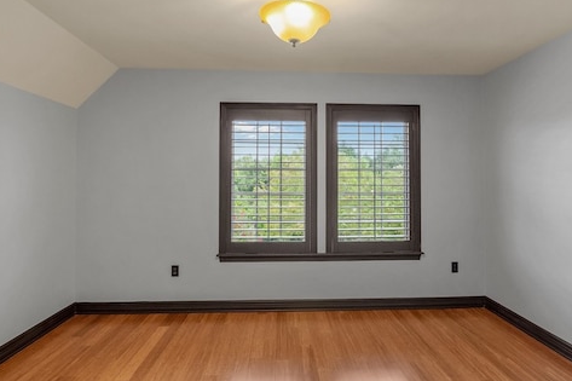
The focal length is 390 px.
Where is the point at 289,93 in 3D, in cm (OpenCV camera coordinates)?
(4, -100, 395)

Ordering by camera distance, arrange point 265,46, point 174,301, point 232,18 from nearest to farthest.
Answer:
point 232,18 → point 265,46 → point 174,301

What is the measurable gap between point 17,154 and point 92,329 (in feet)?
5.31

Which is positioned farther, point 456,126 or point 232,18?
point 456,126

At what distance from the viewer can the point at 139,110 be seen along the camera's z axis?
12.8ft

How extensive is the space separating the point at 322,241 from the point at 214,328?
52.2 inches

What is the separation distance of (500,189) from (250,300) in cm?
272

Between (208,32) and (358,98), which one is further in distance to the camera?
(358,98)

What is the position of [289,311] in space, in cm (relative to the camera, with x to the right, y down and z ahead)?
(4, 122, 392)

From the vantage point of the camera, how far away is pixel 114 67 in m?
3.78

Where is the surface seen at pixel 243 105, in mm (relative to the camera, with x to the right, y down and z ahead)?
(-425, -866, 3942)

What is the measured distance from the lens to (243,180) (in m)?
3.95

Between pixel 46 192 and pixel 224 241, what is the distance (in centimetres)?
163

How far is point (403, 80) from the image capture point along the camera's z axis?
3.98 metres

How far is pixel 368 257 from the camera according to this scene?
13.0 feet

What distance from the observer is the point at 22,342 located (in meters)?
3.14

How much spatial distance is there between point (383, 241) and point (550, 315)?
5.08ft

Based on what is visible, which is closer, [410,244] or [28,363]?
[28,363]

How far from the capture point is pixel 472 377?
2502mm

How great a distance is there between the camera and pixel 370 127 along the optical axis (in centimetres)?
400

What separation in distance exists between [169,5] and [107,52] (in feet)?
4.05

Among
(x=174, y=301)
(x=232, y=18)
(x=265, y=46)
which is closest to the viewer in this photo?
(x=232, y=18)

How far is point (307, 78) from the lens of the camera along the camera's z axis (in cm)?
395
